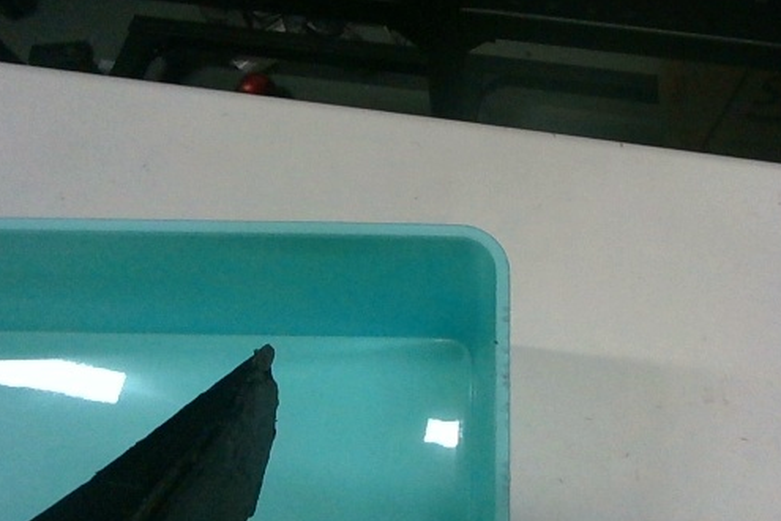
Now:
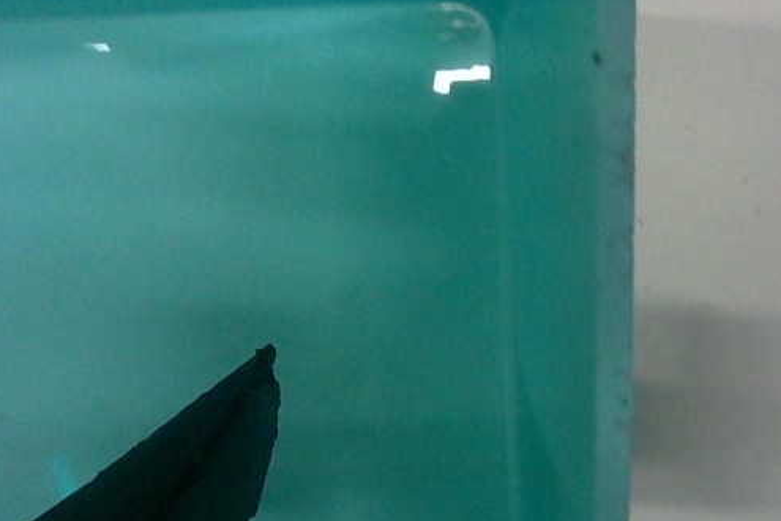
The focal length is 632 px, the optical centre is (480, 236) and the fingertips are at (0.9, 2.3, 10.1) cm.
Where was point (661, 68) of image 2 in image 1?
[570, 383]
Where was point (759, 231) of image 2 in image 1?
[639, 490]
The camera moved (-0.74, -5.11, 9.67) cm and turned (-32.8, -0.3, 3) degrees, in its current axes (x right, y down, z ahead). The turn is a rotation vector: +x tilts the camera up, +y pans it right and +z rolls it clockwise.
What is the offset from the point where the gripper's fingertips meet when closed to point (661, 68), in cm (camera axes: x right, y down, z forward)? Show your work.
Match in image 1: (570, 383)
Lens distortion: small
Corrected for the turn = (570, 383) rotated by (32.8, 0.3, -3) degrees = (575, 4)
Disparity in x = 575 - 661 = -86 px
Pixels from centre = 575 - 480 = 95 px
Depth = (focal length * move right - pixels from centre * move ahead) / disparity = (632 * (-0.74) - 95 * 9.67) / (-86) = (-467.68 - 918.65) / (-86) = -1386.33 / (-86) = 16.1 cm
Right of the camera = (x - centre x) * depth / focal length = (661 - 480) * 16.1 / 632 = 4.6 cm
Down from the camera = (y - centre y) * depth / focal length = (68 - 236) * 16.1 / 632 = -4.3 cm
Offset = (right, down, depth) - fingertips = (4.6, -4.3, 16.1) - (0.9, 2.3, 10.1) = (3.7, -6.6, 6.0) cm
Would closing now pinch that exact spot? no
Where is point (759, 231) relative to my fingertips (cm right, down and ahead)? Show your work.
Match in image 1: (639, 490)
Lens distortion: small
Corrected for the turn = (639, 490) rotated by (32.8, 0.3, -3) degrees = (637, 106)
Disparity in y = 106 - 231 = -125 px
Pixels from centre = 106 - 236 = -130 px
Depth = (focal length * move down - pixels from centre * move ahead) / disparity = (632 * (-5.11) - (-130) * 9.67) / (-125) = (-3229.52 - (-1257.1)) / (-125) = -1972.42 / (-125) = 15.8 cm
Right of the camera = (x - centre x) * depth / focal length = (759 - 480) * 15.8 / 632 = 7.0 cm
Down from the camera = (y - centre y) * depth / focal length = (231 - 236) * 15.8 / 632 = -0.1 cm
Offset = (right, down, depth) - fingertips = (7.0, -0.1, 15.8) - (0.9, 2.3, 10.1) = (6.1, -2.4, 5.7) cm
Would closing now pinch that exact spot? no
